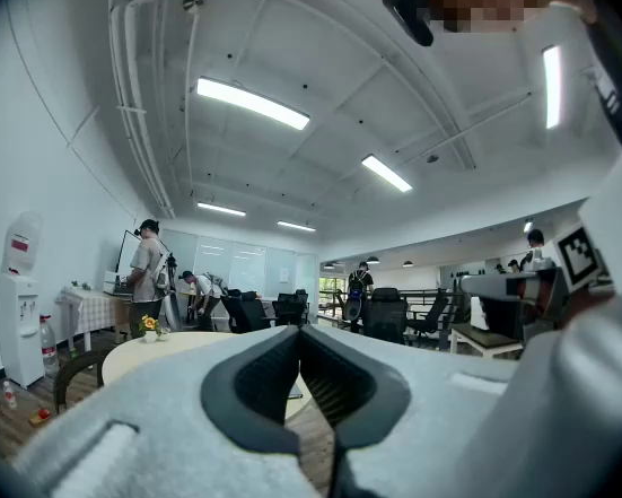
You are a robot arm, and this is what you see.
Is point (307, 237) more remote from the camera than the table near (159, 349)? Answer yes or no. Yes
Is point (394, 268) more remote from the camera than point (254, 124)? Answer yes or no. Yes
Is point (305, 115) more remote from the camera than point (393, 138)? Answer yes or no. No
Check: point (184, 156) nearer than 4 feet to camera? Answer yes or no. No
Could you estimate how far point (396, 148) is from the camera? ~9.2 feet
How far is the table near (159, 349) from point (394, 268)? ~24.9 feet
Tell me the distance between point (184, 156) and point (393, 138). ~14.1 feet
